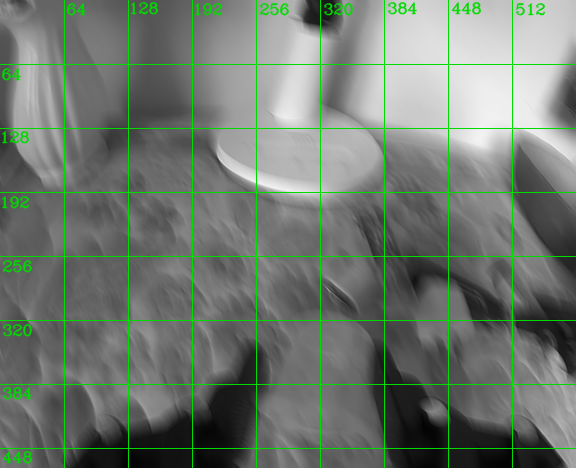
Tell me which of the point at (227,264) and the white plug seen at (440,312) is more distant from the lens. point at (227,264)
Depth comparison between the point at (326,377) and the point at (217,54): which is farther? point at (217,54)
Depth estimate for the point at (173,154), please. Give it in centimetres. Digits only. 24.8
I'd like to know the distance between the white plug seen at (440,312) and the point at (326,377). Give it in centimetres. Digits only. 9.2
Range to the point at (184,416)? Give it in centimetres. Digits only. 6.6
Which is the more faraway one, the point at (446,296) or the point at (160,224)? point at (160,224)
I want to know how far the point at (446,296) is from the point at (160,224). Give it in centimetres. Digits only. 18.3
